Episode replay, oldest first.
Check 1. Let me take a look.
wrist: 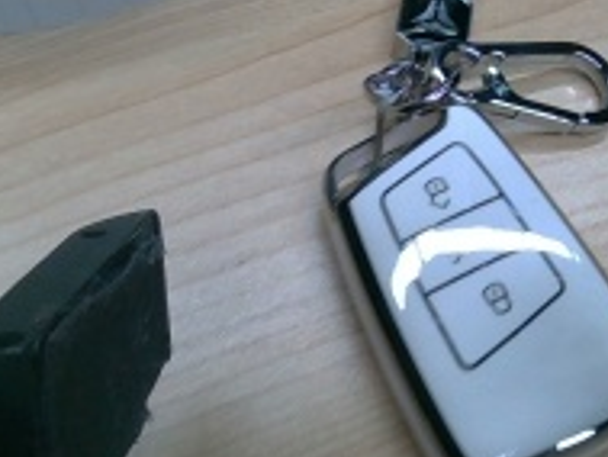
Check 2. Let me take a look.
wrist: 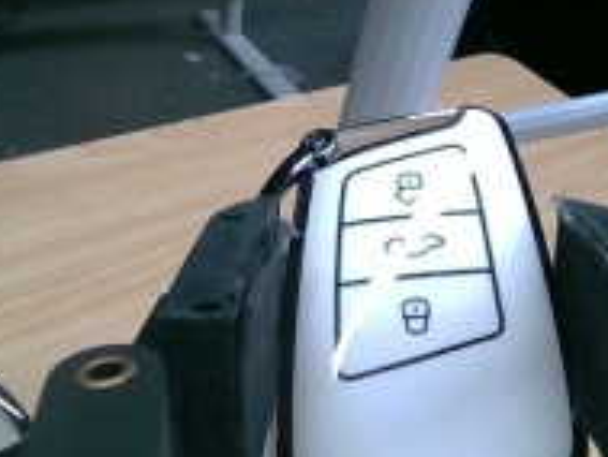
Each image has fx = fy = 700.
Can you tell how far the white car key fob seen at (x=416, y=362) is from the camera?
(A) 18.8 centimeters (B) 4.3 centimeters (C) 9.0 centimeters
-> (C) 9.0 centimeters
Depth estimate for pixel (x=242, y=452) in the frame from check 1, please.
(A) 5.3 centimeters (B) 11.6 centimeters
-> (B) 11.6 centimeters
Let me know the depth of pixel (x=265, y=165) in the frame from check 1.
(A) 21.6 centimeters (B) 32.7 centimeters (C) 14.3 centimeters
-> (C) 14.3 centimeters
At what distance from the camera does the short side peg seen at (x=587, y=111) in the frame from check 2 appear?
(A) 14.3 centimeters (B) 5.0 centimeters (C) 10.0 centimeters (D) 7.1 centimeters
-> (A) 14.3 centimeters
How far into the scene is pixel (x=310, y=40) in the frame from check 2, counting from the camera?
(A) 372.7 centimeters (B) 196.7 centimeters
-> (B) 196.7 centimeters
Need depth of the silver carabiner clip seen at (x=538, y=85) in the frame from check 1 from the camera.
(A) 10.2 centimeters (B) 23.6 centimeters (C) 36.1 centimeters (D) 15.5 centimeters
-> (D) 15.5 centimeters
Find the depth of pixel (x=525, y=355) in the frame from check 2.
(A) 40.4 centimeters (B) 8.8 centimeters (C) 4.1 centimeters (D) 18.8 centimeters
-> (B) 8.8 centimeters
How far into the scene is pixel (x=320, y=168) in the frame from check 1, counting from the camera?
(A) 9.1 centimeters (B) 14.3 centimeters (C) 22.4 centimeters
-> (B) 14.3 centimeters
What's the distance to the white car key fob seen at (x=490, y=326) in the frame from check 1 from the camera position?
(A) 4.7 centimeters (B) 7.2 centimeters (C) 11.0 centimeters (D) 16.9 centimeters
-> (C) 11.0 centimeters
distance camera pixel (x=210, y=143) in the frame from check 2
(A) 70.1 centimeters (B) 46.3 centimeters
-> (B) 46.3 centimeters
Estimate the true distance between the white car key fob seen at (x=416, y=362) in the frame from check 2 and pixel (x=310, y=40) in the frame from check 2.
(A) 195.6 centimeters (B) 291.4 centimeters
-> (A) 195.6 centimeters
